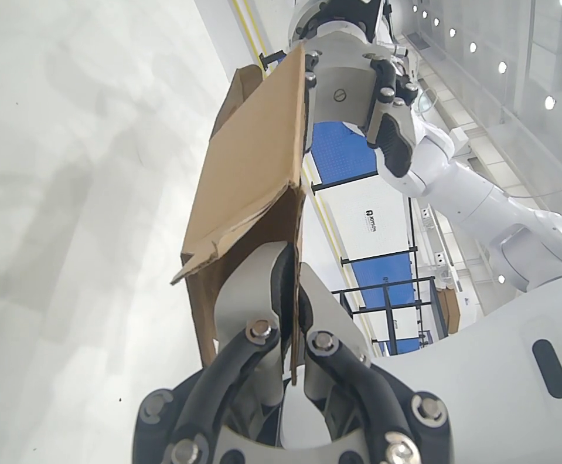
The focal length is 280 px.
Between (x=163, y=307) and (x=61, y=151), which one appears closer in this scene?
(x=61, y=151)

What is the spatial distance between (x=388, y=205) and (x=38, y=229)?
12.400 feet

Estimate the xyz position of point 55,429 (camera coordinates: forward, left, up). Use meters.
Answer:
(0.175, 0.157, -0.135)

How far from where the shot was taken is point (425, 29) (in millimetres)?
6174

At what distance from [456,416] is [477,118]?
670.6cm

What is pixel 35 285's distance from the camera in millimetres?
193

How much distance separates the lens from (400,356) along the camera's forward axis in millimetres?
452

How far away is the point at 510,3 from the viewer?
4059 mm

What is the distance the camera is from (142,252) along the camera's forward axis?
29.1 centimetres

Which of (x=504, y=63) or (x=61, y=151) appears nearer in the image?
(x=61, y=151)

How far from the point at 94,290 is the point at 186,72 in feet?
1.152

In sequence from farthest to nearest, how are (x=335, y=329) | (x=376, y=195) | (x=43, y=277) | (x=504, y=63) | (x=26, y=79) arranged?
1. (x=504, y=63)
2. (x=376, y=195)
3. (x=26, y=79)
4. (x=43, y=277)
5. (x=335, y=329)

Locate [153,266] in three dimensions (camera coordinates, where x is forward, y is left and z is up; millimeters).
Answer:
(301, 136, -36)

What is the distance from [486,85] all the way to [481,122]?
2.057 feet

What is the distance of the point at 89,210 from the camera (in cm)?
24.8

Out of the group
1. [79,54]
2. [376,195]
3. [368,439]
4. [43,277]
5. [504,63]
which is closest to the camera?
[368,439]

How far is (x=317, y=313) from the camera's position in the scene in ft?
0.300

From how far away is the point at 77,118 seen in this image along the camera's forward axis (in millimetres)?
256

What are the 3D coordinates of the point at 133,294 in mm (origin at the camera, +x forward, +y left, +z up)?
(269, 142, -60)

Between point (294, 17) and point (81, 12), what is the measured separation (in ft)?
0.681

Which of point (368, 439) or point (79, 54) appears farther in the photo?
point (79, 54)

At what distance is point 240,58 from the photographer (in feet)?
7.764

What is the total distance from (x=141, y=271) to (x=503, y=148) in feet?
20.971
